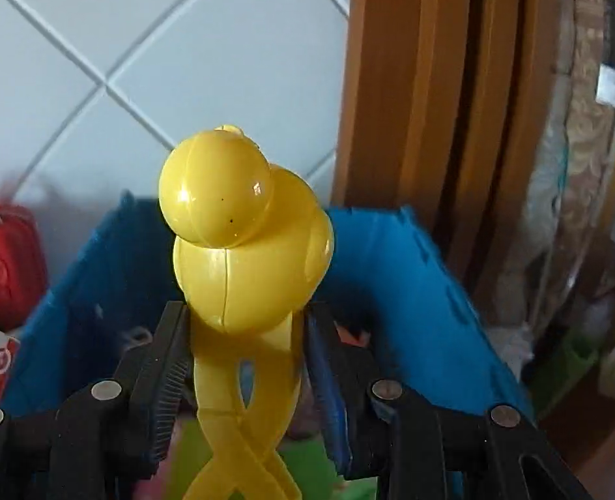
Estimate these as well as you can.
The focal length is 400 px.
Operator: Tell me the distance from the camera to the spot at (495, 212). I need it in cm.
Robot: 87.2
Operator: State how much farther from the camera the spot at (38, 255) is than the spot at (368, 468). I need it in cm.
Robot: 52.2
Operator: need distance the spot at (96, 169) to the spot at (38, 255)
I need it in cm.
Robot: 19.5
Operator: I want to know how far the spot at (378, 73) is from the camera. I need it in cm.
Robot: 64.0
